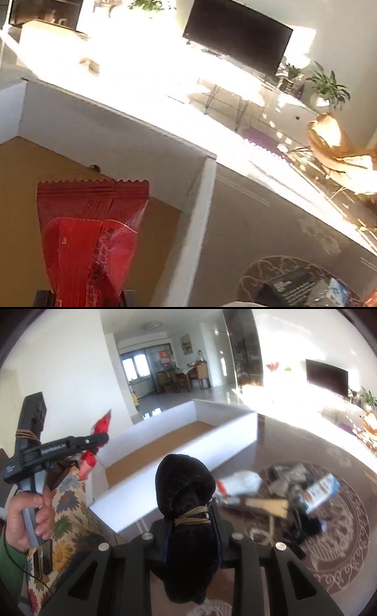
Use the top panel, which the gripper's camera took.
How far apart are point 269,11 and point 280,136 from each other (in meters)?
1.148

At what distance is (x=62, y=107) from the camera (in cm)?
52.3

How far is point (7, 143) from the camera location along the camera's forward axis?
0.515 meters

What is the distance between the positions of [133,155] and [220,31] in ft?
9.383

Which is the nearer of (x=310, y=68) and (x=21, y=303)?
(x=21, y=303)

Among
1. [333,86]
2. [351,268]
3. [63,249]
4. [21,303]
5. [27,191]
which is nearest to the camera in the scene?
[63,249]

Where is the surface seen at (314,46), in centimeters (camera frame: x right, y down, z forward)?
(123.7, -102.0, 304.0)

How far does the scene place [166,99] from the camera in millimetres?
3025

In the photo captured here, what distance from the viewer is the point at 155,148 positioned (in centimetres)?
52.4

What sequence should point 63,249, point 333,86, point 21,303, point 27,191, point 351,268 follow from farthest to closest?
point 333,86 > point 351,268 > point 27,191 > point 21,303 > point 63,249

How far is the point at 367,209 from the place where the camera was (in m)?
2.808

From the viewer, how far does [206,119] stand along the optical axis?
2.986m

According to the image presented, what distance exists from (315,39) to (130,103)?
6.116 feet

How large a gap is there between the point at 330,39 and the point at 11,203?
3.266 metres

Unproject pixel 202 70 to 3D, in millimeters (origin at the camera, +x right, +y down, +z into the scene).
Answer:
(151, -754, 3138)

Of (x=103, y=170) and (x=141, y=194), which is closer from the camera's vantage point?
(x=141, y=194)

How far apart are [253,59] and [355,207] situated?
5.104 ft

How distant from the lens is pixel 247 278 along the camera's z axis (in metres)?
0.471

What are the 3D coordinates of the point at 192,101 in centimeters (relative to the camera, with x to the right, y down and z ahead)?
(4.5, -47.8, 320.2)

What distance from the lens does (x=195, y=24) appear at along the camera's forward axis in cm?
314.2

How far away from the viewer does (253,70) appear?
3169mm

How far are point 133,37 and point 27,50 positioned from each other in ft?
3.450
